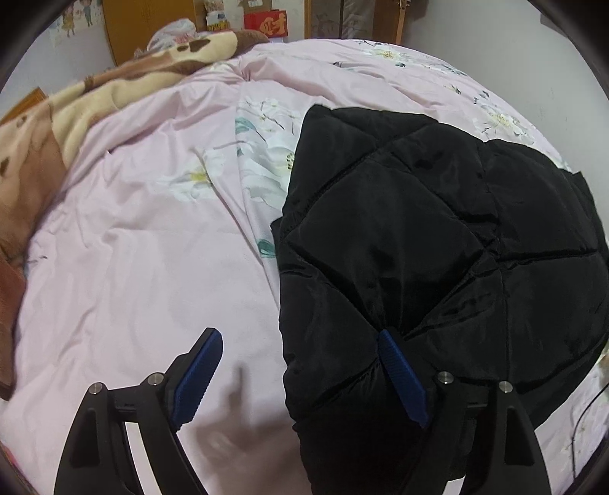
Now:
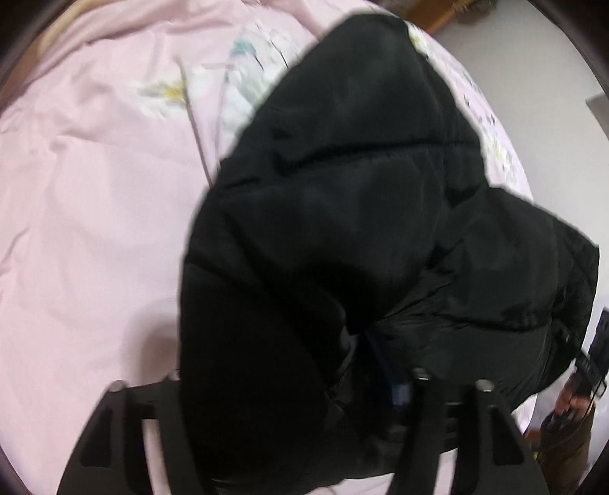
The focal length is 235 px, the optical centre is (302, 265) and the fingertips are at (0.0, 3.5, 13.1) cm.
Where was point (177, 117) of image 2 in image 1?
[206, 195]
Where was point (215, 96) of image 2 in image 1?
[233, 170]
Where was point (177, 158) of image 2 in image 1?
[215, 228]
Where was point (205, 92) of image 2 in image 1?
[222, 170]
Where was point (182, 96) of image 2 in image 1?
[206, 177]
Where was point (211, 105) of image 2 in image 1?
[232, 179]
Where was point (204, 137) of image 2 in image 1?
[233, 206]
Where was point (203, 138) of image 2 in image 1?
[233, 207]
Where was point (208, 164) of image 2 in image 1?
[243, 227]
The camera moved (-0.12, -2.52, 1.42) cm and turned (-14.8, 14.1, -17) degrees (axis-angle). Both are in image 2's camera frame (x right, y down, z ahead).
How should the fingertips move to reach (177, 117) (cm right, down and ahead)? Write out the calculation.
Match in image 1: (206, 195)
Lens distortion: too large to triangulate
Estimated depth ≈ 14.6 cm
Right of the camera ≈ -10.5 cm
Down from the camera ≈ -12.5 cm
From the fingertips = (right, down, depth) − fingertips = (-10.5, -12.5, 14.6) − (0.0, 3.5, 13.1) = (-10.5, -16.0, 1.5) cm
If I closed now, would that point be between the fingertips? no
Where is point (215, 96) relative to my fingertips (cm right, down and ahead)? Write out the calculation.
Match in image 1: (233, 170)
Lens distortion: too large to triangulate
Estimated depth ≈ 15.8 cm
Right of the camera ≈ -7.8 cm
Down from the camera ≈ -15.1 cm
From the fingertips = (right, down, depth) − fingertips = (-7.8, -15.1, 15.8) − (0.0, 3.5, 13.1) = (-7.8, -18.6, 2.7) cm
If I closed now, would that point be between the fingertips? no
